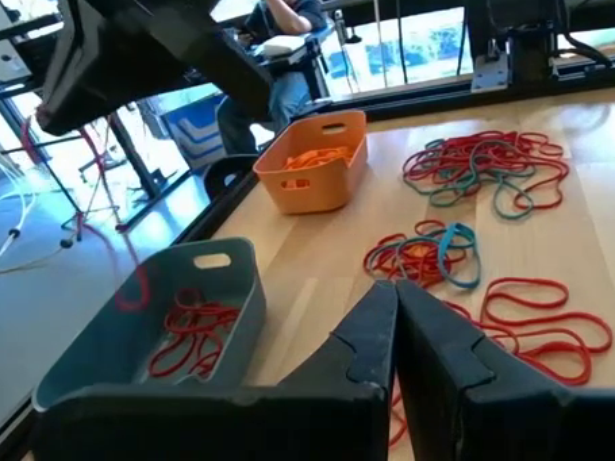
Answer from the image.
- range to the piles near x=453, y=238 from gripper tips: 27.9 cm.
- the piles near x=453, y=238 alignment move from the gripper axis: 7.3 cm right and 8.7 cm down.
